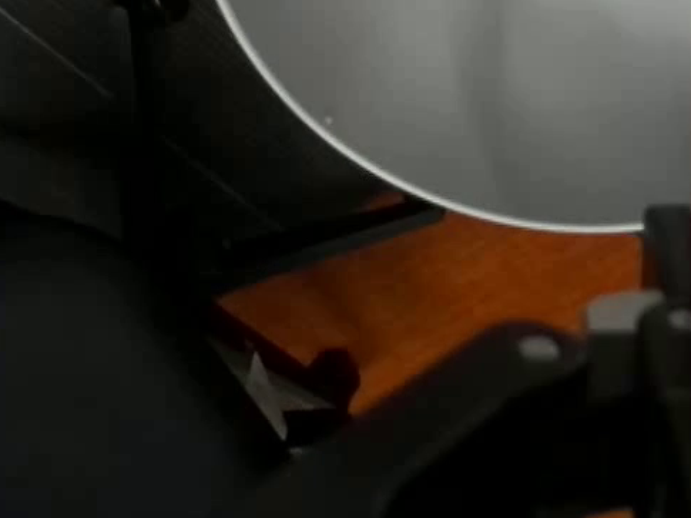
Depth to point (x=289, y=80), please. about 249 mm
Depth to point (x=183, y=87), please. about 1327 mm
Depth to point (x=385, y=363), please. about 1534 mm
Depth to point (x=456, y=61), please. about 278 mm
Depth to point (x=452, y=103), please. about 275 mm
